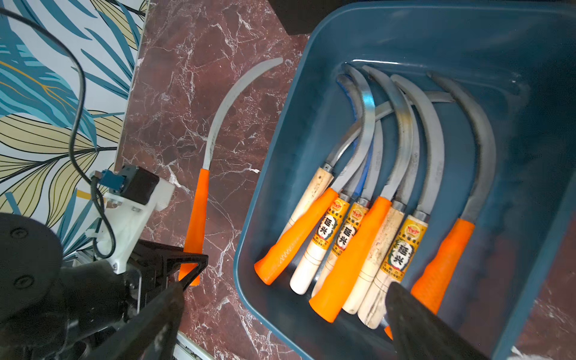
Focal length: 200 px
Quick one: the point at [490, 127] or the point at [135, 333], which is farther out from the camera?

The point at [490, 127] is farther.

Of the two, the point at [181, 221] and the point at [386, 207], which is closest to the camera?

The point at [386, 207] is nearer.

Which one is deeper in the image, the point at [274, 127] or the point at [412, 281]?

The point at [274, 127].

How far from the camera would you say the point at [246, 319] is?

That's 0.323 m.

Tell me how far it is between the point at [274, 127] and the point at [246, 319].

Close to 0.292 m.

